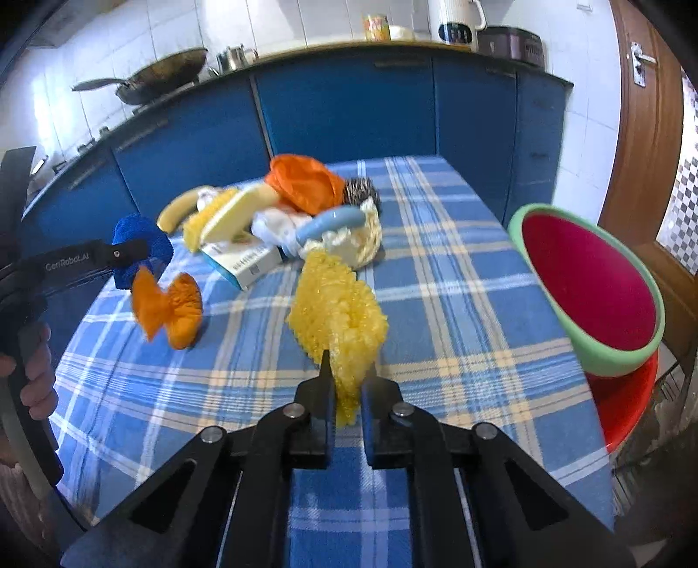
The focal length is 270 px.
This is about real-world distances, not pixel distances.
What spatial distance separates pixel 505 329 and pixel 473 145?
2.630 ft

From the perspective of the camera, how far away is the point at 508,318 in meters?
0.167

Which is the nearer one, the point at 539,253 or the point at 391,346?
the point at 391,346

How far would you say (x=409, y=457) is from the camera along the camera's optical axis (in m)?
0.063

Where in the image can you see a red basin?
(628,401)

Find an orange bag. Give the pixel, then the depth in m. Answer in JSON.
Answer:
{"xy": [301, 184], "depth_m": 0.231}

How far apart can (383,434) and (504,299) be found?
158 mm

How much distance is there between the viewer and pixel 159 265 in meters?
0.189

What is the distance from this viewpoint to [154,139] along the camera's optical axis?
42.7 cm

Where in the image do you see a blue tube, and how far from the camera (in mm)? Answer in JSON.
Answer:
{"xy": [331, 220], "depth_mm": 196}

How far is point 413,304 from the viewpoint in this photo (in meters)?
0.191

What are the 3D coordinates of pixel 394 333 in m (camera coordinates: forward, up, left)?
(0.175, -0.029, -0.031)

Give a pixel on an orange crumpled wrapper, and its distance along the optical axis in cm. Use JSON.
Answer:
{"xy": [168, 306], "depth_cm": 17.2}

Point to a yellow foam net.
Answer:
(338, 315)

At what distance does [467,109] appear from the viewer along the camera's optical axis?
620mm

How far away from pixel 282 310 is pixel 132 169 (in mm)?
614

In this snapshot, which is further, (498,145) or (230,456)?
(498,145)

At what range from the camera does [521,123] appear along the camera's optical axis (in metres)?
0.693

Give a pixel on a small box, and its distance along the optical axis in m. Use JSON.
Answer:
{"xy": [244, 259], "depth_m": 0.233}

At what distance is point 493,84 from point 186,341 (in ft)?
3.264

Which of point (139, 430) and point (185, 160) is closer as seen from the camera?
point (139, 430)

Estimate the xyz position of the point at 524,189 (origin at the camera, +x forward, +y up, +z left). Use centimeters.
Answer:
(90.8, 42.8, -76.0)

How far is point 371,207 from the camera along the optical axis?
0.214m
